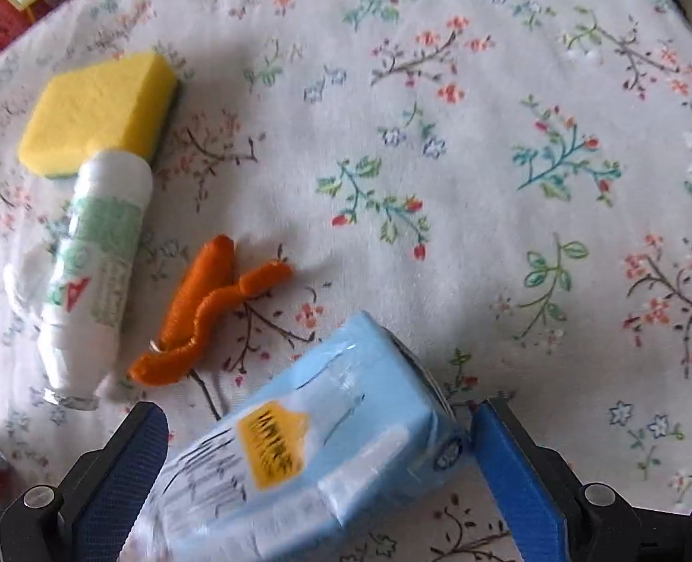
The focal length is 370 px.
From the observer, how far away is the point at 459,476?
0.426 ft

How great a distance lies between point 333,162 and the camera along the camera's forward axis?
16.7 cm

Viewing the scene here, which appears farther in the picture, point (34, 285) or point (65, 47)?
point (65, 47)

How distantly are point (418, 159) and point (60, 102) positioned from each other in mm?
193

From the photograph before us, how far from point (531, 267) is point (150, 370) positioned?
0.490 ft

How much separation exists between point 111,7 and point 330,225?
263 mm

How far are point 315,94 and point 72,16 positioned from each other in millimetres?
259

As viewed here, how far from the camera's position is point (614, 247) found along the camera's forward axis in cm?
13.6

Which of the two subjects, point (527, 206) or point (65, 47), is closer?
point (527, 206)

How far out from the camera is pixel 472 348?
0.462ft

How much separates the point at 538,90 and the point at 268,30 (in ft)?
0.468

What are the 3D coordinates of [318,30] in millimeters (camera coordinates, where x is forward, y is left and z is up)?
(184, 12, 131)

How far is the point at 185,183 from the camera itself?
17.9 cm

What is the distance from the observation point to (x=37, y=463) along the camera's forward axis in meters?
0.161

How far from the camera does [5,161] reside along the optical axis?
0.213 m

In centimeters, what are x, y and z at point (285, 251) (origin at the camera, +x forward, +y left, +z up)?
(16.4, 2.4, 1.2)

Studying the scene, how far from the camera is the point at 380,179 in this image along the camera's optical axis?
0.161m

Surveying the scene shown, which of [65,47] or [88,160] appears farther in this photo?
[65,47]

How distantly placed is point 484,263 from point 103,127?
0.594 feet

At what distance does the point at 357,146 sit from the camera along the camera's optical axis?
0.166 metres

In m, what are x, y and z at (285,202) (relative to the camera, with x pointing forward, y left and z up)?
(0.168, 0.025, 0.033)
